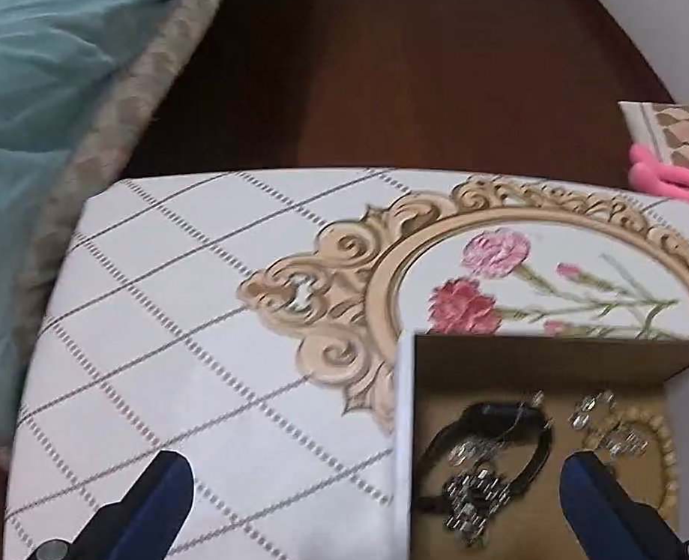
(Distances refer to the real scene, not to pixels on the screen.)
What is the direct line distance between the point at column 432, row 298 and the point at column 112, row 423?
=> 21.5 cm
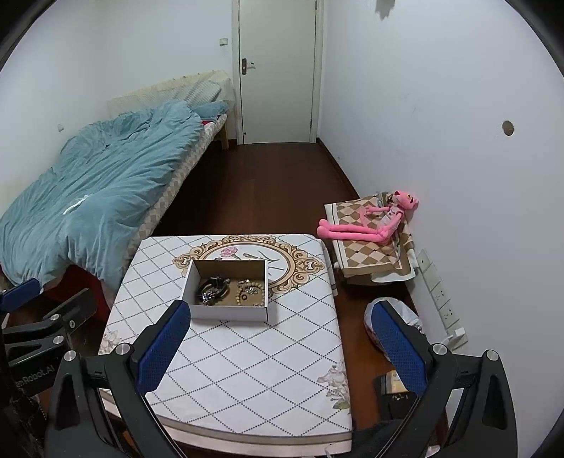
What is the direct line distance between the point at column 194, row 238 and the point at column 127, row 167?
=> 55.4 cm
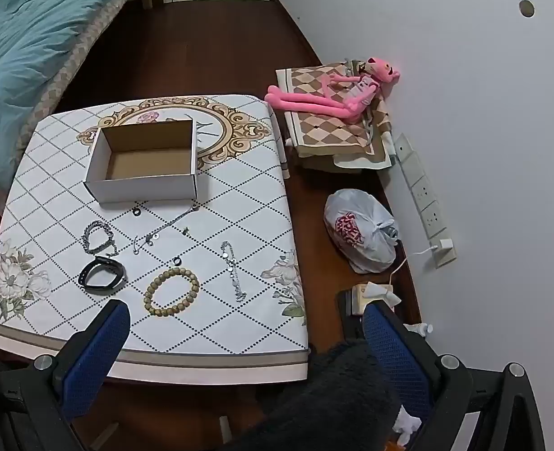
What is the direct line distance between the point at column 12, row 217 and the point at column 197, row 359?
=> 46.1 cm
